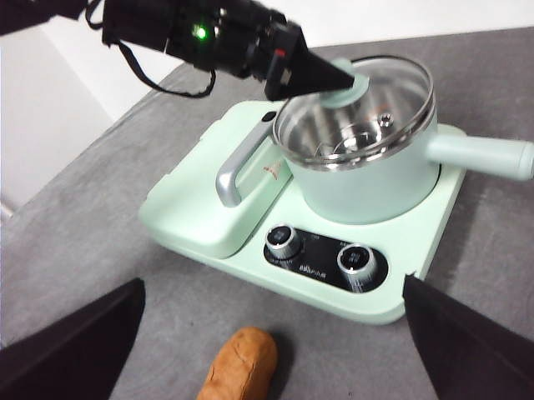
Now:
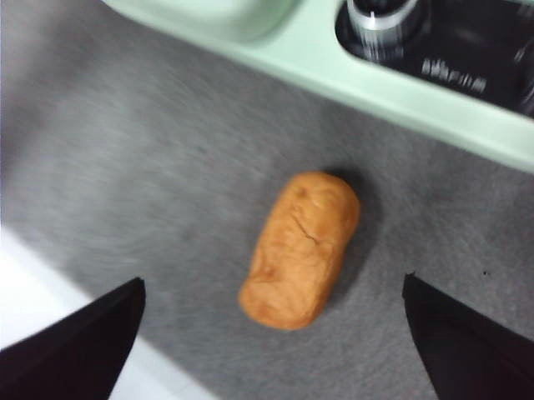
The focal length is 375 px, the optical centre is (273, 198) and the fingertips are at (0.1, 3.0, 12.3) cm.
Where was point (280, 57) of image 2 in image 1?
[240, 265]
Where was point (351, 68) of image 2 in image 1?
[271, 270]
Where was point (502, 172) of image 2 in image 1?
[357, 331]
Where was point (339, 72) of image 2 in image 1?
[264, 271]
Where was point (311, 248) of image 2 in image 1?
[240, 365]
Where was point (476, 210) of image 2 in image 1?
[344, 355]
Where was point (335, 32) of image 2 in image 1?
[263, 253]
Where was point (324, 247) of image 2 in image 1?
[248, 364]
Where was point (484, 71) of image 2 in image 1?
[325, 269]
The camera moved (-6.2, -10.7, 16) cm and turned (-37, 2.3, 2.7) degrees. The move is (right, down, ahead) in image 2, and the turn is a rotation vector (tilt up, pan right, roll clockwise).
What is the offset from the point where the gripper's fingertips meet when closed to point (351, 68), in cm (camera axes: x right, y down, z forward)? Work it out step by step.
Same point in image 1: (271, 270)
Lens distortion: small
With the camera's turn undone = (271, 270) rotated by (37, -2.3, -2.7) degrees = (252, 14)
Disparity in x = 252 − 351 = -99 px
Pixels from centre = 252 − 273 = -21 px
Depth = (focal length × move right − pixels from centre × move ahead) ÷ disparity = (375 × (-6.2) − (-21) × 16) ÷ (-99) = (-2325 − (-336)) ÷ (-99) = -1989 ÷ (-99) = 20.1 cm
Right of the camera = (x − centre x) × depth ÷ focal length = (351 − 273) × 20.1 ÷ 375 = 4.2 cm
Down from the camera = (y − centre y) × depth ÷ focal length = (68 − 198) × 20.1 ÷ 375 = -7.0 cm
From the fingertips = (right, down, depth) − fingertips = (4.2, -7.0, 20.1) − (0.1, 3.0, 12.3) = (4.1, -10.0, 7.8) cm
Between the fingers? no
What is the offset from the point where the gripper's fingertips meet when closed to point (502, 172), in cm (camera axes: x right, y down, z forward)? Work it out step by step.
Same point in image 1: (357, 331)
Lens distortion: small
With the camera's turn undone = (357, 331) rotated by (37, -2.3, -2.7) degrees = (340, 76)
Disparity in x = 340 − 502 = -162 px
Pixels from centre = 340 − 273 = 67 px
Depth = (focal length × move right − pixels from centre × move ahead) ÷ disparity = (375 × (-6.2) − 67 × 16) ÷ (-162) = (-2325 − 1072) ÷ (-162) = -3397 ÷ (-162) = 21.0 cm
Right of the camera ≈ 12.7 cm
Down from the camera ≈ -1.4 cm
From the fingertips = (right, down, depth) − fingertips = (12.7, -1.4, 21.0) − (0.1, 3.0, 12.3) = (12.6, -4.4, 8.7) cm
Between the fingers? no
